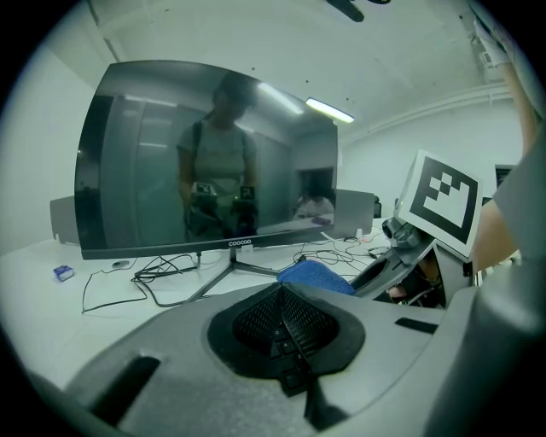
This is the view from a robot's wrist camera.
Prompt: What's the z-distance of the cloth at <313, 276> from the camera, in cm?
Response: about 14.7cm

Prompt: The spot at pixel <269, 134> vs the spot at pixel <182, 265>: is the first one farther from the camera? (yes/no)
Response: no

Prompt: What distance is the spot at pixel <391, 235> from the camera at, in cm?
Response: about 12.1cm

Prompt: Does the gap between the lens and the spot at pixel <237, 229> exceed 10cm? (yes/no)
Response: yes

